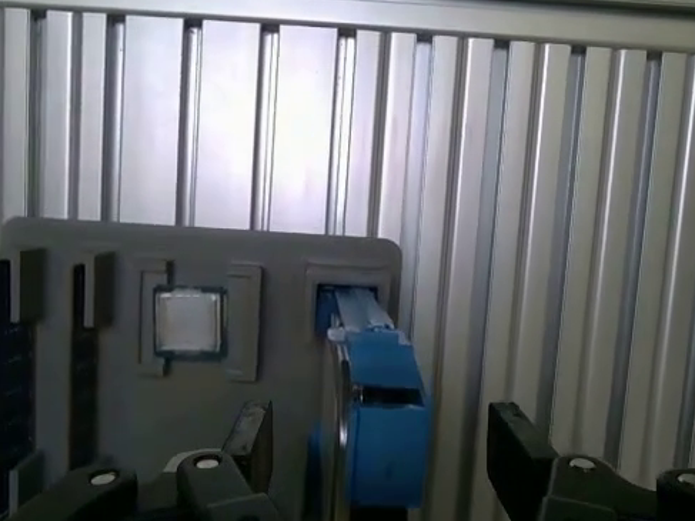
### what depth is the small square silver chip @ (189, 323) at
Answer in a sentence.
The small square silver chip @ (189, 323) is at a depth of 27.9 cm.

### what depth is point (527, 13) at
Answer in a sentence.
Point (527, 13) is at a depth of 28.7 cm.

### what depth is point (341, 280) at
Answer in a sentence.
Point (341, 280) is at a depth of 28.0 cm.

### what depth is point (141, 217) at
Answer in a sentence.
Point (141, 217) is at a depth of 29.0 cm.

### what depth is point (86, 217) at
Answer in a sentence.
Point (86, 217) is at a depth of 28.9 cm.

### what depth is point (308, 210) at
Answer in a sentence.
Point (308, 210) is at a depth of 29.3 cm.

